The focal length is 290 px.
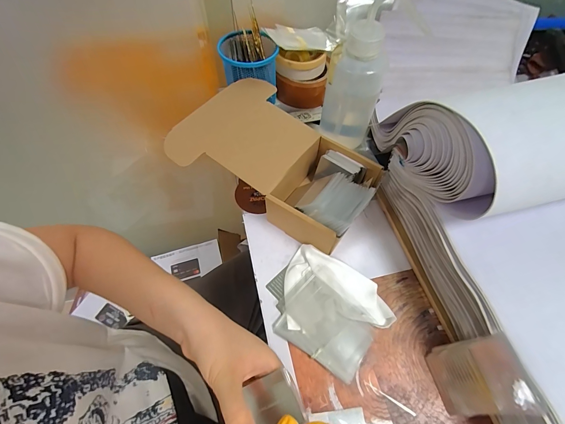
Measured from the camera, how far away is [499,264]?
0.898 ft

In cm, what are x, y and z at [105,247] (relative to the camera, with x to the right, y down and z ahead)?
(-20.9, 4.2, 33.8)

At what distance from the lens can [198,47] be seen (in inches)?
23.12

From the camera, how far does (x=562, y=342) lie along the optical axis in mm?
243

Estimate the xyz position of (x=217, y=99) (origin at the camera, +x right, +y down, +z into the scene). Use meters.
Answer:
(-0.091, -0.158, 0.402)

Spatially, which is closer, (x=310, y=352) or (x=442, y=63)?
(x=310, y=352)

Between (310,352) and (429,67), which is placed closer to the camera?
(310,352)

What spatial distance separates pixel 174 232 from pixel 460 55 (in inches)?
35.40

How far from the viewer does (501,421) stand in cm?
26.3

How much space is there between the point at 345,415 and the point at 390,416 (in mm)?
45

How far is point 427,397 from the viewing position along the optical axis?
0.286 meters

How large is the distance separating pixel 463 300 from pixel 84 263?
1.315ft

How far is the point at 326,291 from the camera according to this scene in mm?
325

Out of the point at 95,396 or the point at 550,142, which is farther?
the point at 95,396

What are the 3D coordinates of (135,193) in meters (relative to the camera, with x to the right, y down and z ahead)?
(-0.532, -0.065, 1.036)

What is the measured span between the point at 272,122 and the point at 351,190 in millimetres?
156

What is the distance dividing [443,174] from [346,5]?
0.360 m

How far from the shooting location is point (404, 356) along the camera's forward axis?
30.6 cm

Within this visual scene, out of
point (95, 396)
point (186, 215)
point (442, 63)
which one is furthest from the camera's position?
point (186, 215)

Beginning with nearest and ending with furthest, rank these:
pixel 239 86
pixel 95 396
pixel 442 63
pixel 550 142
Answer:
pixel 550 142
pixel 95 396
pixel 239 86
pixel 442 63

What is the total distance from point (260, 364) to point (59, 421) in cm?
15.6

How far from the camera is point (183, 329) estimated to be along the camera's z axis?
0.259 m

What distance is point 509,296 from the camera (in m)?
0.262
